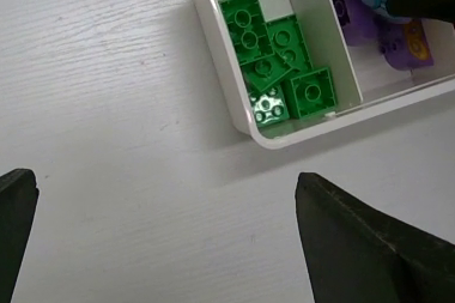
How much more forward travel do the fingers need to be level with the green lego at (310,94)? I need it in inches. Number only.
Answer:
6.7
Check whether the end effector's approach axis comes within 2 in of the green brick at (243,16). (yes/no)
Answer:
no
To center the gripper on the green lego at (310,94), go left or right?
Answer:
right
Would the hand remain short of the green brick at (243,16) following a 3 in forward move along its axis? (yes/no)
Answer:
yes
